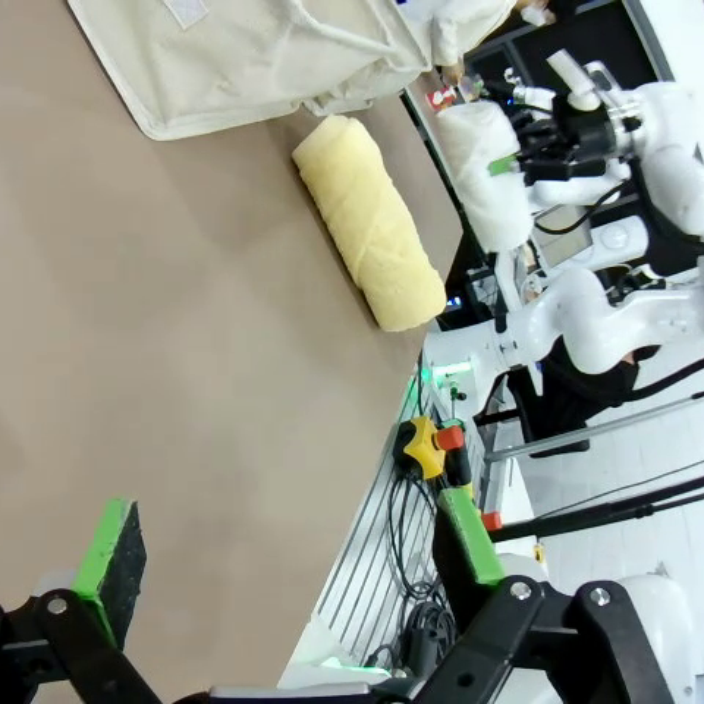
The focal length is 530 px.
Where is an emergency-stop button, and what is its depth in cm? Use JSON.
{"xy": [421, 443], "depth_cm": 81.6}
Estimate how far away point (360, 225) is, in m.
0.49
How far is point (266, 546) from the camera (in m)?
0.32
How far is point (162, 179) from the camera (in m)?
0.34
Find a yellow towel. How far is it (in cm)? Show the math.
Position in the image: (368, 219)
Endpoints: (320, 124), (420, 326)
Apparent size = sqrt((420 - 320)^2 + (326 - 124)^2) = 225 px
Physical size ≈ 22.0 cm
Distance = focal length * physical size / apparent size = 530 * 22.0 / 225 = 51.8 cm
